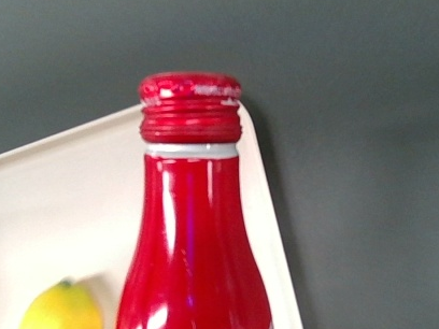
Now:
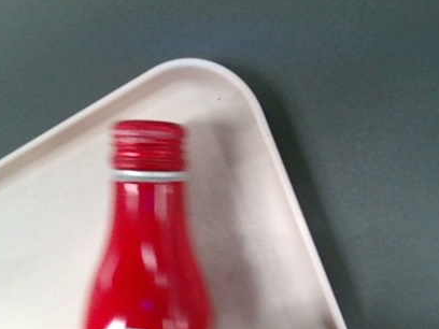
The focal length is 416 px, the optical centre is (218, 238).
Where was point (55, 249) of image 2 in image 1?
[91, 201]
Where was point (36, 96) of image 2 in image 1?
[92, 87]
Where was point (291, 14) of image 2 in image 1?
[282, 66]
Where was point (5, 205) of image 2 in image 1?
[56, 163]
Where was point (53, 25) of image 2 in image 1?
[113, 38]
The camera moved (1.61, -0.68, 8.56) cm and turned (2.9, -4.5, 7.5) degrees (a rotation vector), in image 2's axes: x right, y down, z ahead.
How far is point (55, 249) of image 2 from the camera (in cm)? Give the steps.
In image 1: (91, 201)
Lens distortion: small
With the camera's turn undone = (91, 201) rotated by (-2.9, 4.5, -7.5) degrees = (124, 237)
Shift in x = 124 - 55 = 69 px
Pixels from centre = 124 - 218 = -94 px
Depth = (focal length * move right - pixels from centre * move ahead) / shift = (416 * 1.61 - (-94) * 8.56) / 69 = (669.76 - (-804.64)) / 69 = 1474.4 / 69 = 21.4 cm
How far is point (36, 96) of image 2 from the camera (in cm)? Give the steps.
In image 1: (92, 87)
Lens distortion: small
With the camera's turn undone = (92, 87) rotated by (-2.9, 4.5, -7.5) degrees = (112, 128)
Shift in x = 112 - 36 = 76 px
Pixels from centre = 112 - 218 = -106 px
Depth = (focal length * move right - pixels from centre * move ahead) / shift = (416 * 1.61 - (-106) * 8.56) / 76 = (669.76 - (-907.36)) / 76 = 1577.12 / 76 = 20.8 cm
